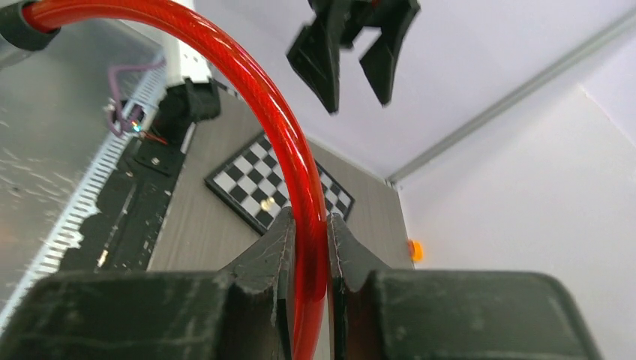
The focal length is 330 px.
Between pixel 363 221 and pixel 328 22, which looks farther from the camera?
pixel 363 221

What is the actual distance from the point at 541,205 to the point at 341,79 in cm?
60.5

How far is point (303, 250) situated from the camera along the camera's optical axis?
12.3cm

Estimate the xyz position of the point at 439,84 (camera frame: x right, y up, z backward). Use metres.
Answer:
(0.342, 0.275, -0.920)

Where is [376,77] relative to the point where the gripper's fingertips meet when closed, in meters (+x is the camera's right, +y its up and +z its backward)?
(0.077, 0.151, -0.269)

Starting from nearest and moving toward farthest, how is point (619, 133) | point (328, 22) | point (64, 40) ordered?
point (328, 22) < point (64, 40) < point (619, 133)

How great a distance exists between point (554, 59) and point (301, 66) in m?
0.85

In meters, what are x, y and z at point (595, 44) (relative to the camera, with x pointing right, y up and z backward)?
(0.702, 0.347, -0.816)

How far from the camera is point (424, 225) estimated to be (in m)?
1.03

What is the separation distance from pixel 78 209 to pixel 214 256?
21.6cm

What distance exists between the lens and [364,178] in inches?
41.50

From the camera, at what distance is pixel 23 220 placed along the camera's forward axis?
422 mm

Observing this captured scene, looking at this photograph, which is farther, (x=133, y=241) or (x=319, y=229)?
(x=133, y=241)

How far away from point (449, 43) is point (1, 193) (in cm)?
93.1

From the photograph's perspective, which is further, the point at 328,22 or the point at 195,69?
the point at 195,69

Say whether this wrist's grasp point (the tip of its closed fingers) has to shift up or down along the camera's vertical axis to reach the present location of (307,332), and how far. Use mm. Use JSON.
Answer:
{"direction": "down", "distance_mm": 42}

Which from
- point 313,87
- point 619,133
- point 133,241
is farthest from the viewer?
point 619,133

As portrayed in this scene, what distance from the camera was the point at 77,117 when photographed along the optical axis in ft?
1.78

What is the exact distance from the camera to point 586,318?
63.3 cm

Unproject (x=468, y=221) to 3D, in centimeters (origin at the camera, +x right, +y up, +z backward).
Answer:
(42.3, -11.5, -92.0)

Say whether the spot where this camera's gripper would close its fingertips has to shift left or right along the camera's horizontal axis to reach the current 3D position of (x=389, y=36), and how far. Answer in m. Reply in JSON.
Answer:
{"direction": "right", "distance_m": 0.088}

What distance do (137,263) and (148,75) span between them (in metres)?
0.42

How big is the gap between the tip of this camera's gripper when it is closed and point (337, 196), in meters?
0.72

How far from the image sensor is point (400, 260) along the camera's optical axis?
936mm

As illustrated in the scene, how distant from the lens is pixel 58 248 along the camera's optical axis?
43.0 centimetres

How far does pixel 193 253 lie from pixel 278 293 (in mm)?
535

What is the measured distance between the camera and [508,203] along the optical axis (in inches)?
33.39
